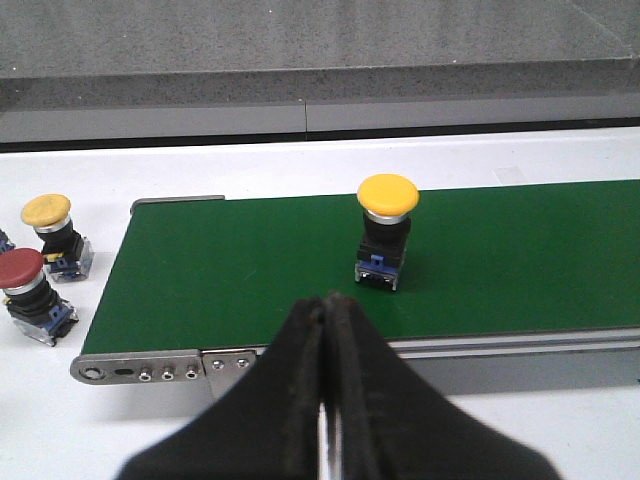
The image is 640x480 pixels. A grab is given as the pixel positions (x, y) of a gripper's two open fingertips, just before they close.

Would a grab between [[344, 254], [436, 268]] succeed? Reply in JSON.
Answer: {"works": false, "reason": "slips"}

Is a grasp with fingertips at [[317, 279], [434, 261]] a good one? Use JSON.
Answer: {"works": false, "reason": "misses"}

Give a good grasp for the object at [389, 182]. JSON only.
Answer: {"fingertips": [[340, 222], [431, 230]]}

